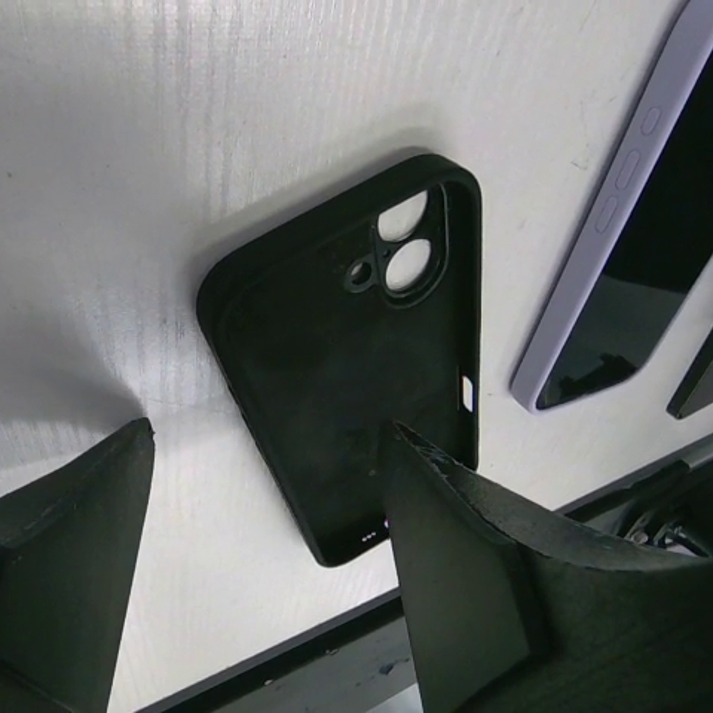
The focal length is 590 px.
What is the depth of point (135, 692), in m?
0.239
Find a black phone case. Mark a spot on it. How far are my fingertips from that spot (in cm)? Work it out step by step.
Where the fingertips would meet: pixel (265, 432), depth ≈ 14.9 cm
Black phone case: pixel (329, 355), depth ≈ 15.9 cm
Ahead = object depth − fingertip depth = 15.9 − 14.9 = 1.0 cm
Right of the fingertips ≈ 1.7 cm
Down from the fingertips ≈ -2.0 cm
Distance = √(ahead² + right² + down²) = √(1.0² + 1.7² + (-2.0)²) = 2.8 cm
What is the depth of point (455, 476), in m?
0.104
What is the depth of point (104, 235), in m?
0.113
